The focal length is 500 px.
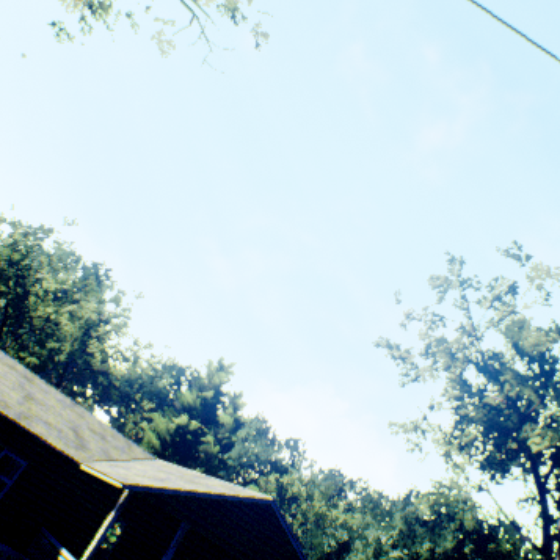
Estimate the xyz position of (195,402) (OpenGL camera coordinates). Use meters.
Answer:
(-10.45, -14.95, -64.86)

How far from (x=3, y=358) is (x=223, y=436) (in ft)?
169

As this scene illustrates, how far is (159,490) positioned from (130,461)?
7.23 metres

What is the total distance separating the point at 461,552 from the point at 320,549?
17428 millimetres

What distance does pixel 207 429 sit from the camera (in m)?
66.0

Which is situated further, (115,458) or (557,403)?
(115,458)

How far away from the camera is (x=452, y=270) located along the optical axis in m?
24.8

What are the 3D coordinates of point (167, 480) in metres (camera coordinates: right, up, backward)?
(-4.09, -7.23, -19.26)

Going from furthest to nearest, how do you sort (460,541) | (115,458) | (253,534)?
1. (460,541)
2. (115,458)
3. (253,534)

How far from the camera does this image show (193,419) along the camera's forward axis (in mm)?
63633

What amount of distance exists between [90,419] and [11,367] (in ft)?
14.8

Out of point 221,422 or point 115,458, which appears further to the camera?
point 221,422

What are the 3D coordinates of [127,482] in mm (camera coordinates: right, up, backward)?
(-4816, -6355, -16849)

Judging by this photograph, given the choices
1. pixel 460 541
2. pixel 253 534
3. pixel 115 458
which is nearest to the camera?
pixel 253 534

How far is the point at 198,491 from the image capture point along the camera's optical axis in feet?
59.6

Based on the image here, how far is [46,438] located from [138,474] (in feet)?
12.0

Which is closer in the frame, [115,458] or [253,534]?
[253,534]

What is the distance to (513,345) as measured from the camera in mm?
22624

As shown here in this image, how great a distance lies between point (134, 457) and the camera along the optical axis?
2556 cm

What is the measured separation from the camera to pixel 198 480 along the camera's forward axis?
2128cm

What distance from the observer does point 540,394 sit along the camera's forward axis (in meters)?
22.3

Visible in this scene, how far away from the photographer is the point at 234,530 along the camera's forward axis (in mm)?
19486

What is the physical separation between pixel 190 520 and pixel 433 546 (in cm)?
4789
